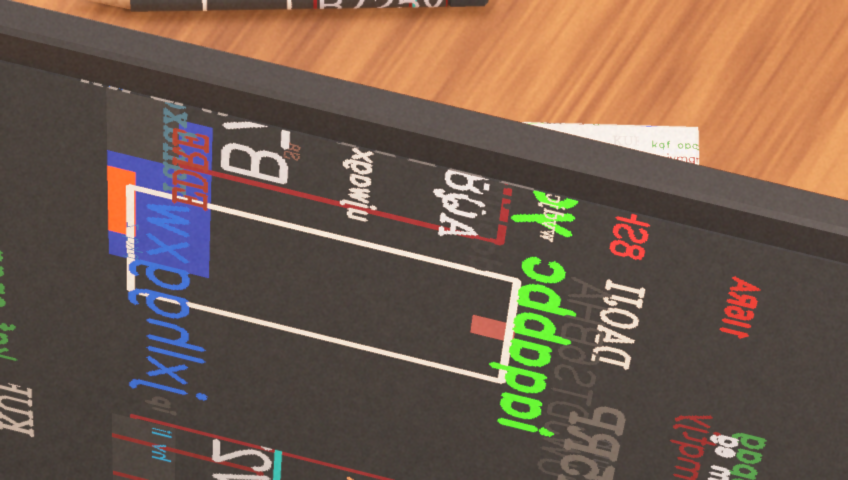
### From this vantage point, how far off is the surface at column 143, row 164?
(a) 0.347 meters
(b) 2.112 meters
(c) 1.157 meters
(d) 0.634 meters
(d) 0.634 meters

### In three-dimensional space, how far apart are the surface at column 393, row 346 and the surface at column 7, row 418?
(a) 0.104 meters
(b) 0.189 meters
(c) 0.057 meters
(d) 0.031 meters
(a) 0.104 meters

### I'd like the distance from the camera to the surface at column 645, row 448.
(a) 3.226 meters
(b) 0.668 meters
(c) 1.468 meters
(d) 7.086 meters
(b) 0.668 meters

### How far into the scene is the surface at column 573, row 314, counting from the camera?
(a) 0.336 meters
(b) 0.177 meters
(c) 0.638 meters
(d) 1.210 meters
(c) 0.638 meters

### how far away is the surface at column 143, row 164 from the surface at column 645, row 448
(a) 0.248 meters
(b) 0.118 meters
(b) 0.118 meters

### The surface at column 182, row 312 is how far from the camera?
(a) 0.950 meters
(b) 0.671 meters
(b) 0.671 meters

